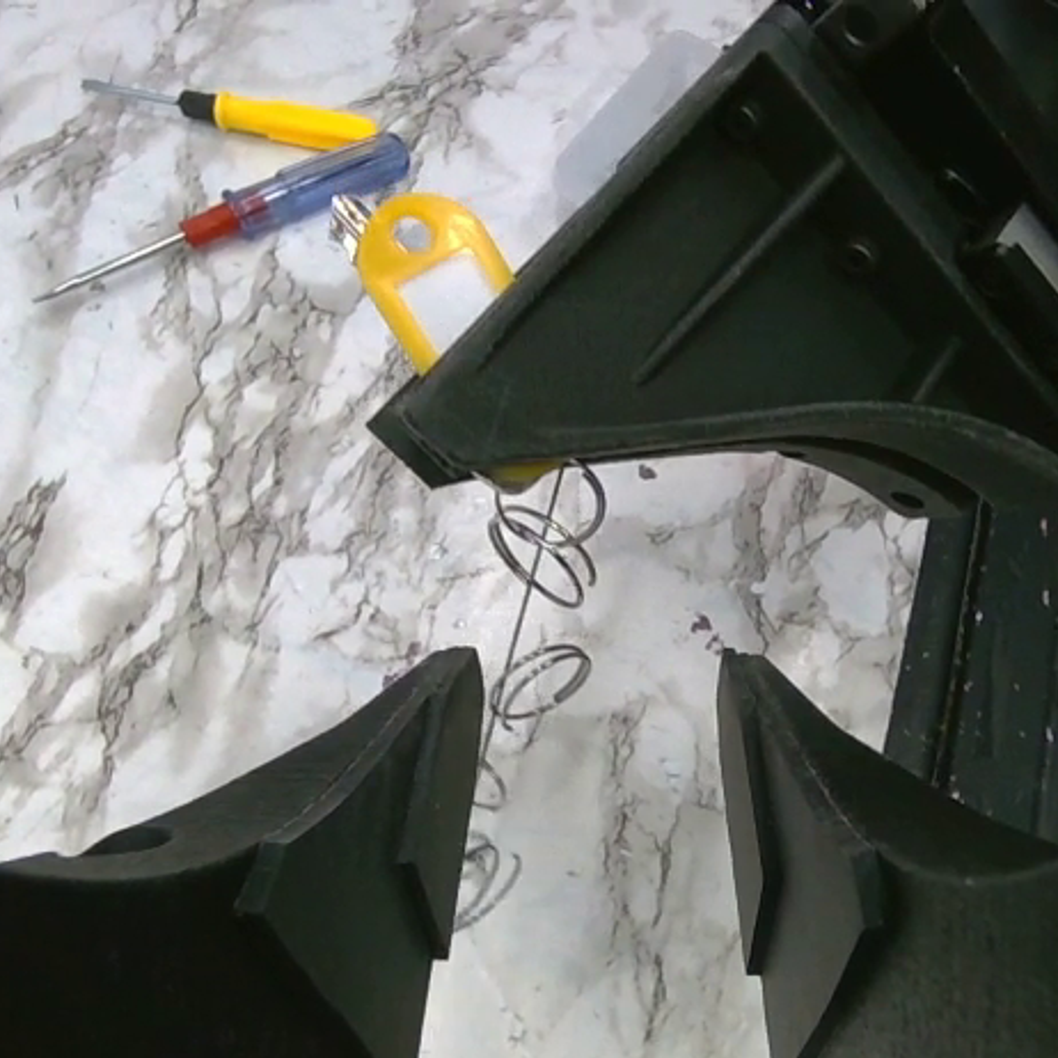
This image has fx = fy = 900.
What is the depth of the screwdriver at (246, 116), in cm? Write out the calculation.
Actual size ≈ 14.9 cm
Edge pixels: (86, 90), (369, 137)
Size in the image = sqrt((369 - 86)^2 + (137 - 90)^2) = 287 px
Depth = focal length * actual size / size in the image = 900 * 14.9 / 287 = 46.7 cm
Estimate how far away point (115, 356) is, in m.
0.411
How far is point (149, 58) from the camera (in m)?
0.484
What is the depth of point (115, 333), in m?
0.415
